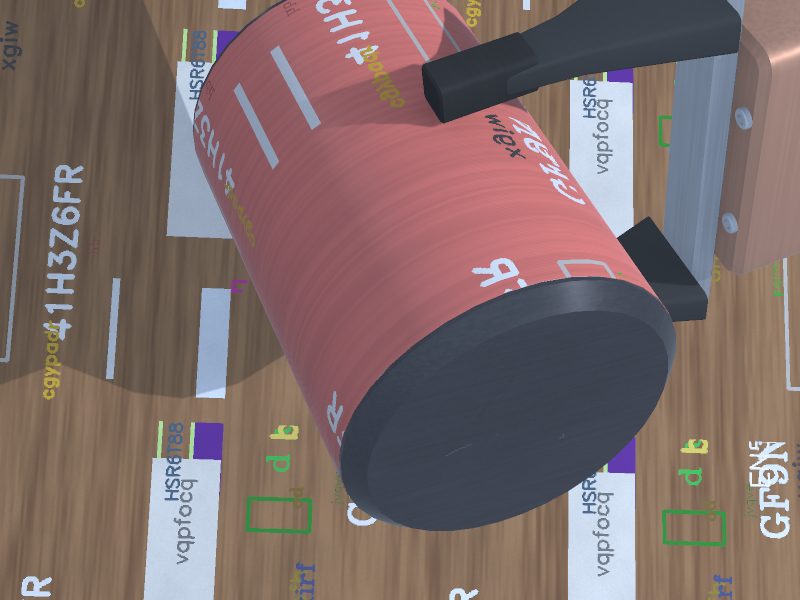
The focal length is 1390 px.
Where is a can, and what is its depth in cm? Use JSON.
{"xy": [425, 267], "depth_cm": 26.0}
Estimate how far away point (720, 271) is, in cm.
68.4
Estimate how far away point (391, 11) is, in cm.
31.0
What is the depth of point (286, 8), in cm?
31.2
